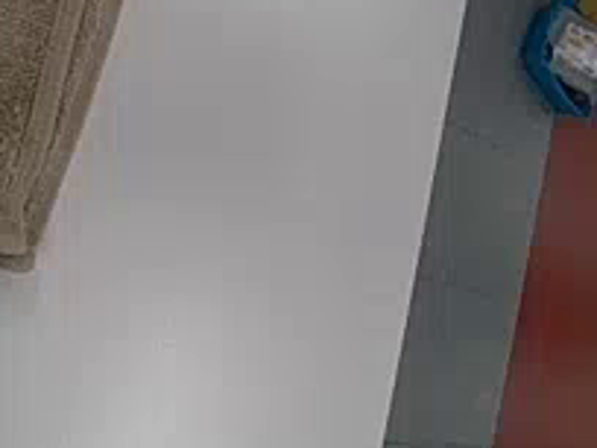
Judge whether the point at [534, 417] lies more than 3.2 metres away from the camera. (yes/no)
no
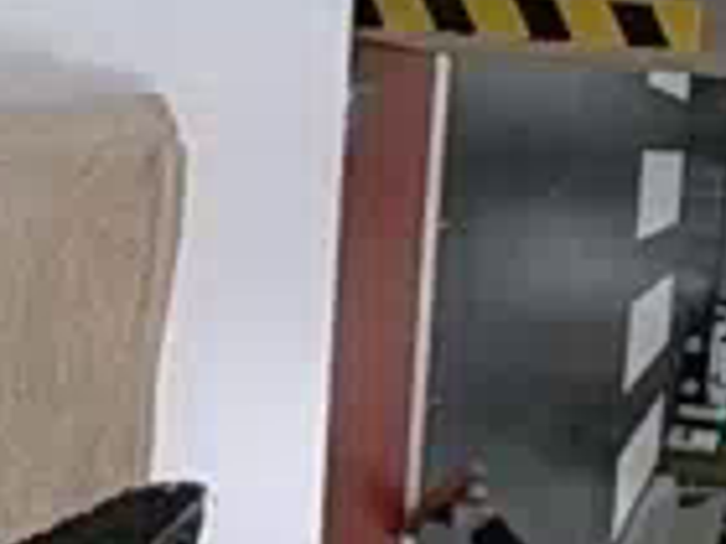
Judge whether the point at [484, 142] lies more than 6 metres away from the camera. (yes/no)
no
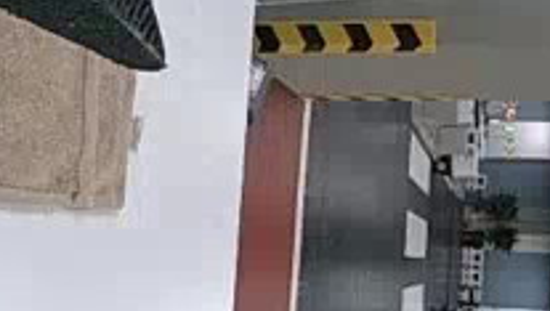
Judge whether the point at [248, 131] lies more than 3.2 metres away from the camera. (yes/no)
no
